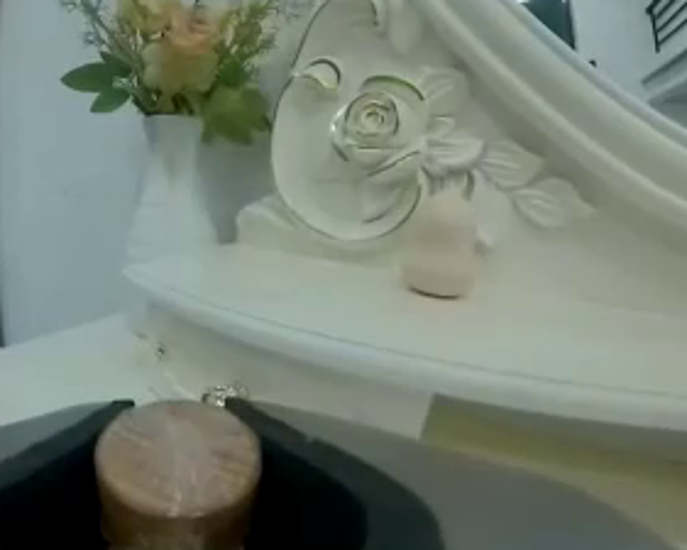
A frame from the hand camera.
Of point <299, 353> and point <218, 128>, the more remote from the camera is point <218, 128>.
Of point <233, 187> and point <255, 45>, the camera is farther from point <233, 187>.
Looking through the camera, point <495, 304> is about 21.3 cm away.
The camera sees point <1, 218> at a depth of 53.6 cm.
Point <91, 441> appears at a camera distance of 7.0 cm.
The 3D distance between point <1, 218> and point <91, 441> comes to 80.5 cm.
Between point <233, 187> and point <495, 304>, the distance is 22.8 cm.
